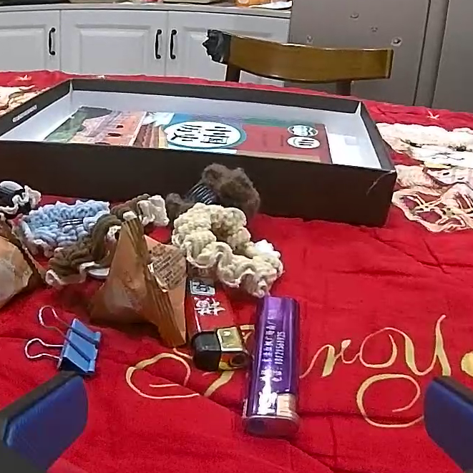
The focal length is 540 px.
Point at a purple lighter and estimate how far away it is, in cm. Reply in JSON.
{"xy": [272, 390], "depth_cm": 20.8}
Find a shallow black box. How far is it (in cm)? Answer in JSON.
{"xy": [6, 148], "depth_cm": 35.5}
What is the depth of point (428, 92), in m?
1.490
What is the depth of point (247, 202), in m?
0.319
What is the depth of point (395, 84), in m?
1.494
